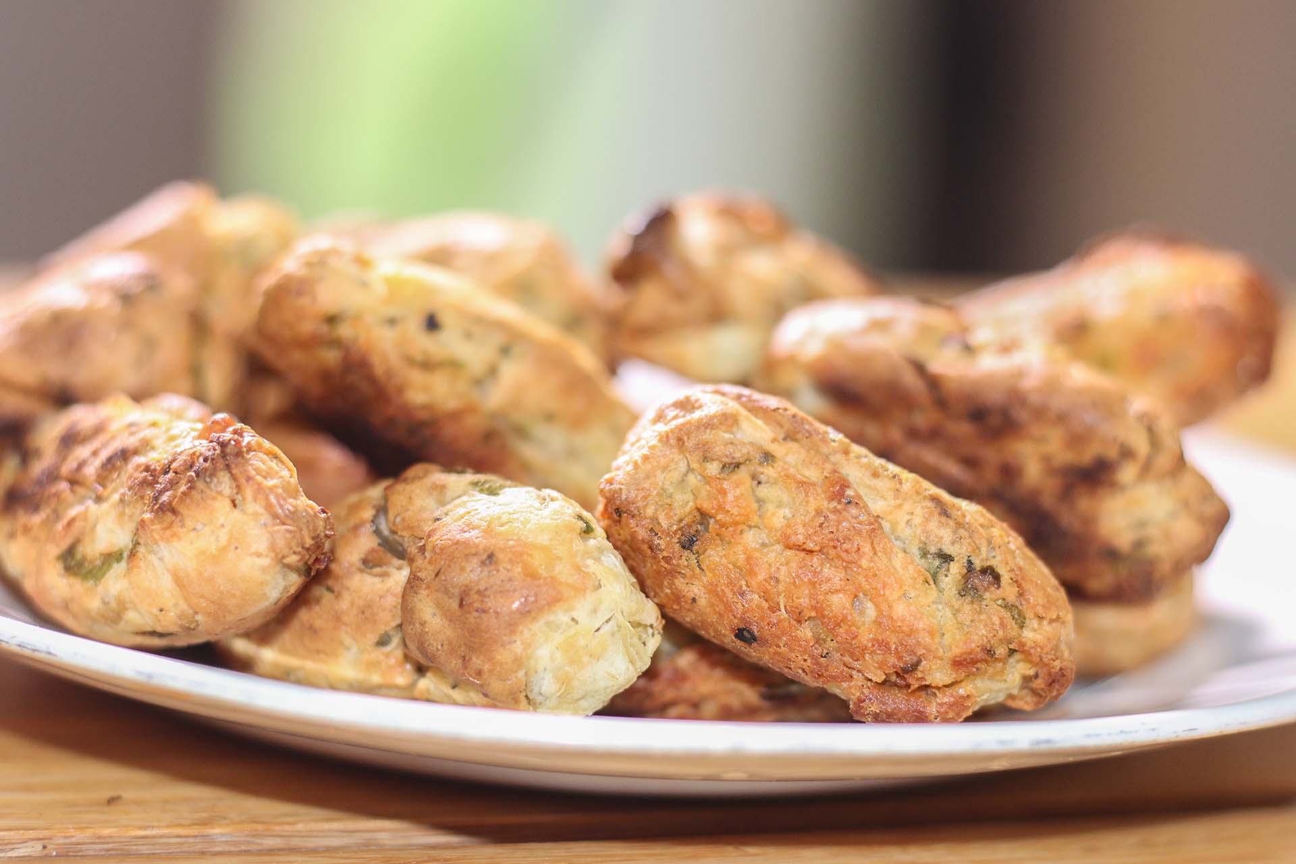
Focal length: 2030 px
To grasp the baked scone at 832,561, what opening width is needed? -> Looks like 3.4cm.
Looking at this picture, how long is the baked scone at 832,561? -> Somewhere around 7.3cm.
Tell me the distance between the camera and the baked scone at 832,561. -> 29.1cm from the camera.
